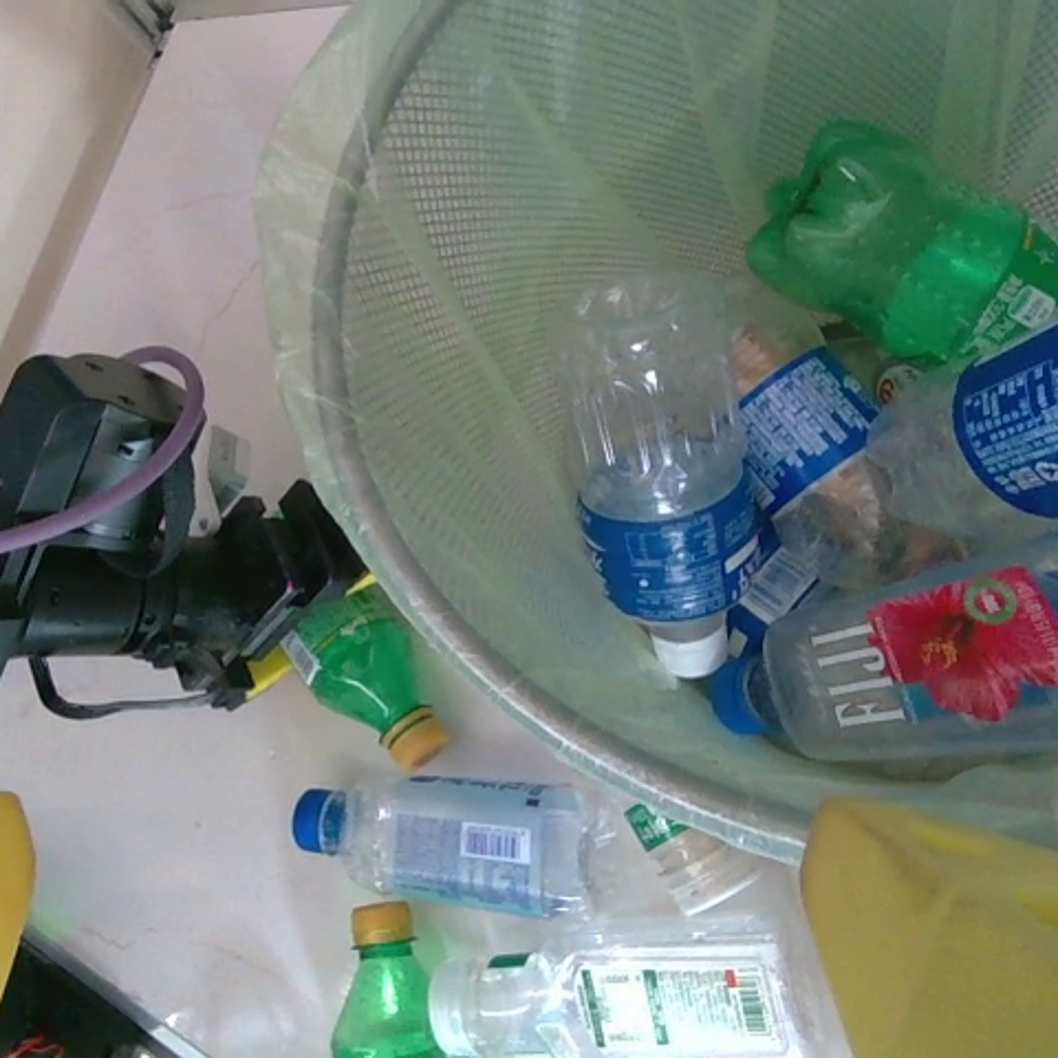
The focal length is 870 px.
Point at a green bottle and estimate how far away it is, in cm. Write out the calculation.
Position in the image: (353, 649)
Endpoints: (333, 710), (413, 655)
Span in the image = sqrt((413 - 333)^2 + (710 - 655)^2) = 97 px
Actual span ≈ 5.0 cm
Depth = focal length * actual span / span in the image = 870 * 5.0 / 97 = 44.8 cm
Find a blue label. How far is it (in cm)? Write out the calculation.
Position in the image: (1034, 441)
Endpoints: (1010, 349), (1054, 517)
Span in the image = sqrt((1054 - 1010)^2 + (517 - 349)^2) = 174 px
Actual span ≈ 5.2 cm
Depth = focal length * actual span / span in the image = 870 * 5.2 / 174 = 26.0 cm
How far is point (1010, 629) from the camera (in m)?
0.238
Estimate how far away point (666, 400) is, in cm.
30.0
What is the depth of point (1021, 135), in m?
0.283
